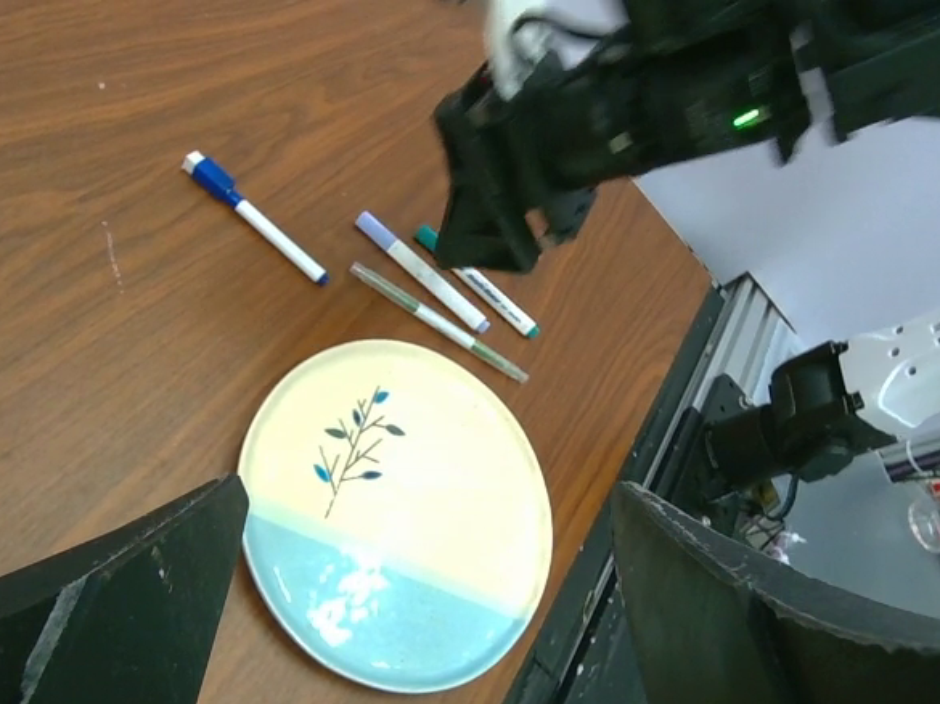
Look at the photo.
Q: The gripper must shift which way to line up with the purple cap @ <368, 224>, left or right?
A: left
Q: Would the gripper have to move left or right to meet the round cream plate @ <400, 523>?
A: left
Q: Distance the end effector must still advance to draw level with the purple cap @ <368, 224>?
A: approx. 30.4 centimetres
